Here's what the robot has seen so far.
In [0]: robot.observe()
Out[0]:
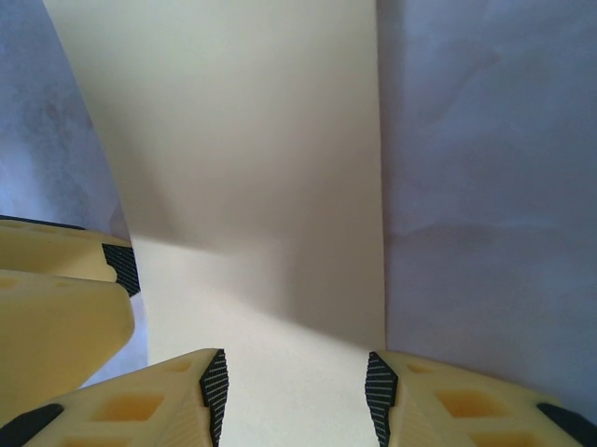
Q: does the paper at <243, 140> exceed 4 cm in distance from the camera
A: yes
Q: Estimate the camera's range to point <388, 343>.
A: 8.7 cm
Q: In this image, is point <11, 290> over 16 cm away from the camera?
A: no
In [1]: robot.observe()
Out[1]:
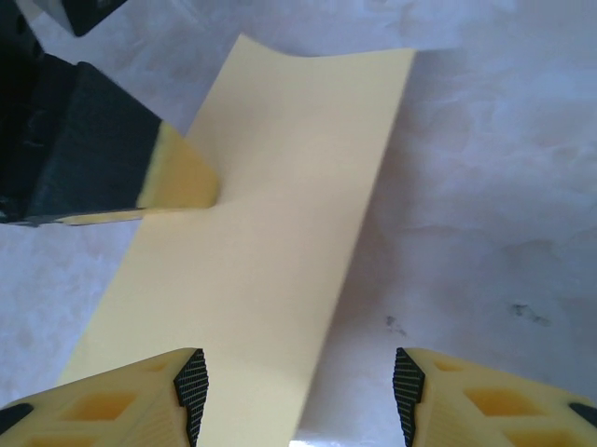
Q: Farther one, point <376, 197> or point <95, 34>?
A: point <95, 34>
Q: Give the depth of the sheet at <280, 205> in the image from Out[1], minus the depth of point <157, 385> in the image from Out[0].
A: 9.9 cm
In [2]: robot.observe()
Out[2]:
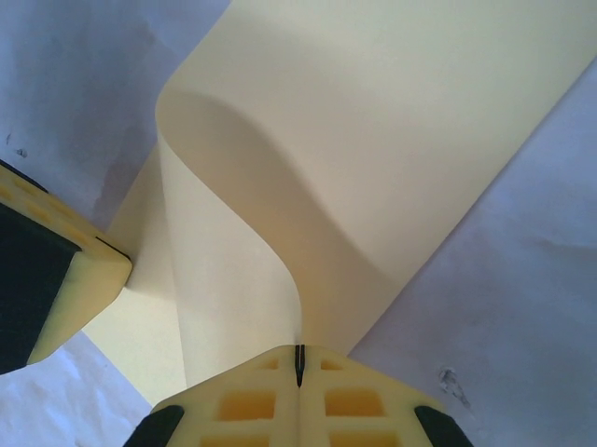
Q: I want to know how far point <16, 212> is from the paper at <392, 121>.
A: 9.7 cm
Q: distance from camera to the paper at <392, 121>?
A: 10.2 cm
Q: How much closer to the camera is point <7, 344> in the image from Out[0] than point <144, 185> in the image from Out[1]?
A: 6.7 cm
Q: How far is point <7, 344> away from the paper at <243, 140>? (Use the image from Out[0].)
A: 6.7 cm
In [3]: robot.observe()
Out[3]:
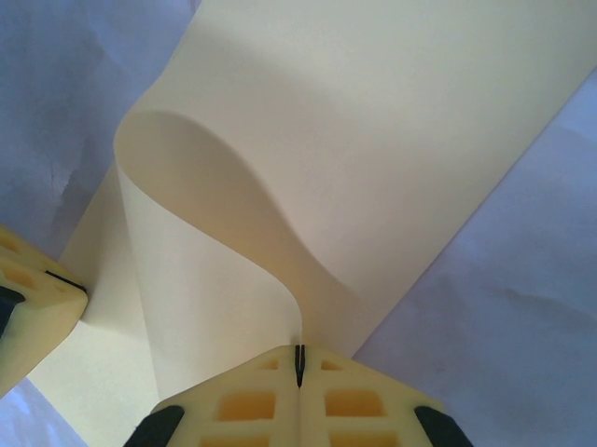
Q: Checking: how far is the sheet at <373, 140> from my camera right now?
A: 9.5 cm
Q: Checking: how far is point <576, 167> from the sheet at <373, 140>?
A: 4.7 cm
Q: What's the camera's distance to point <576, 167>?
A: 8.3 cm
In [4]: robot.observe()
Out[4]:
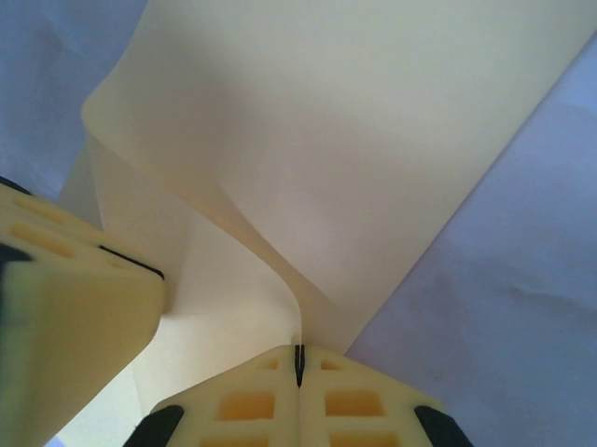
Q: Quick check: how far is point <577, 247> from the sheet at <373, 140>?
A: 4.8 cm
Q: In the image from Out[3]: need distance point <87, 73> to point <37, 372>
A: 10.9 cm
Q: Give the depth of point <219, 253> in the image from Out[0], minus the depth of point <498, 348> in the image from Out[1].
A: -3.3 cm
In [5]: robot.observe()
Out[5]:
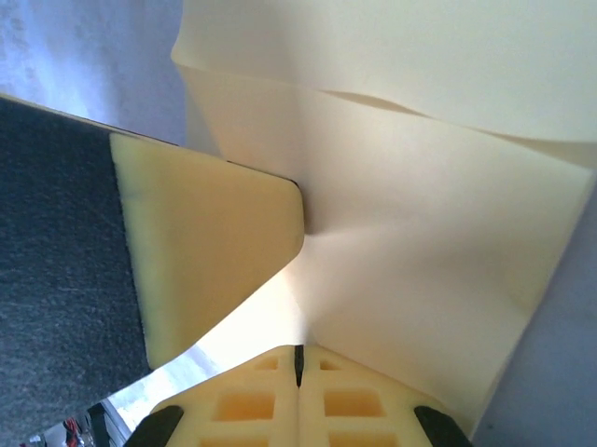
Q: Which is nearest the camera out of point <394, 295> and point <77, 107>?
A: point <394, 295>
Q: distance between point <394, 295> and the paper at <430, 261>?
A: 1.1 cm
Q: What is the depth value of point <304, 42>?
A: 7.1 cm
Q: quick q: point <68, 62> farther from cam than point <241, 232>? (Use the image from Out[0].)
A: yes
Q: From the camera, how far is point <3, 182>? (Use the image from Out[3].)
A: 13.1 cm
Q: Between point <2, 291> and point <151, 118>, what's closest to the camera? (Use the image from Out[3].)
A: point <2, 291>
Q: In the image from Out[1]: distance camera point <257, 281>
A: 16.4 cm
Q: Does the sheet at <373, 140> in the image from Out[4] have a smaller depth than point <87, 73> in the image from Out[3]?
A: yes
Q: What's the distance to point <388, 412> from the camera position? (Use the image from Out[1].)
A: 16.0 cm
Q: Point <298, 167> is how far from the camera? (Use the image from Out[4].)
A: 9.0 cm
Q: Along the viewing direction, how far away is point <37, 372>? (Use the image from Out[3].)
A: 13.5 cm
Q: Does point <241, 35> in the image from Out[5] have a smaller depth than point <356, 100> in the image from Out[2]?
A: yes
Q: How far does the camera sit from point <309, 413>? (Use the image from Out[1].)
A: 17.6 cm
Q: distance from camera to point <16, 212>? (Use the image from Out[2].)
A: 8.5 cm
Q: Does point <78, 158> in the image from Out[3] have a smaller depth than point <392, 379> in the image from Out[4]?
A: no
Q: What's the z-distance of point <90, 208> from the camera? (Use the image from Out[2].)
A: 13.9 cm
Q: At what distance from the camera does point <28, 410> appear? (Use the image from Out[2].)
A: 15.7 cm
